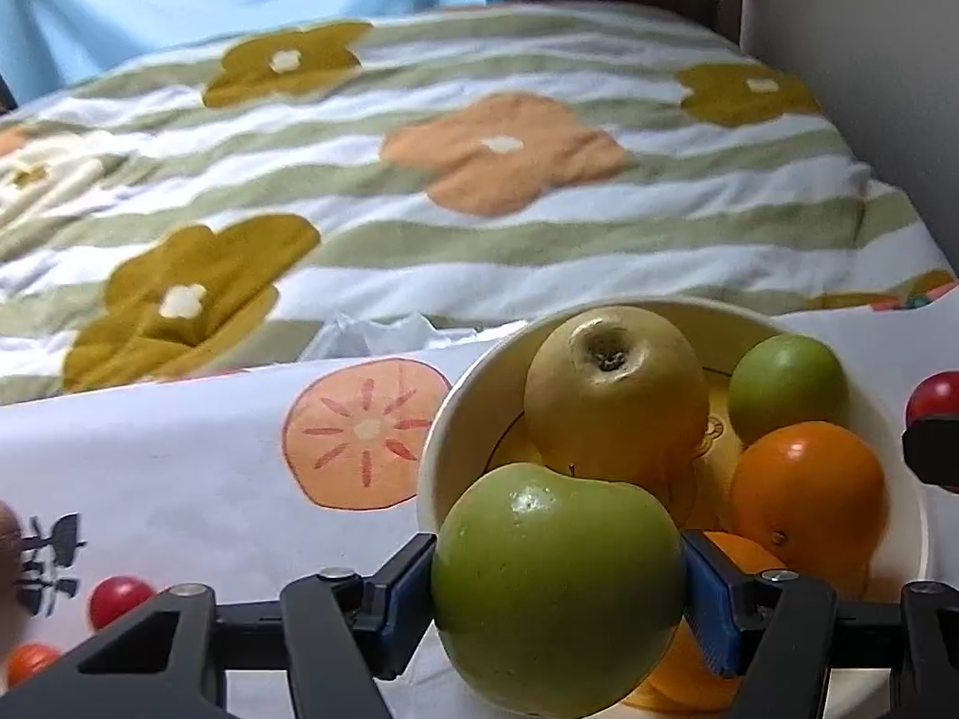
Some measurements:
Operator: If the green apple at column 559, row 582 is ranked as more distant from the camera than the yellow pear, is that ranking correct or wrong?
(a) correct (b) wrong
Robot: b
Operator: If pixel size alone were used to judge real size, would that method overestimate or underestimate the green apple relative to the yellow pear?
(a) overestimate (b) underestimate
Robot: a
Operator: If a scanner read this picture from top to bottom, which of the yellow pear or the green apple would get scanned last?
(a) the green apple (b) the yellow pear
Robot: a
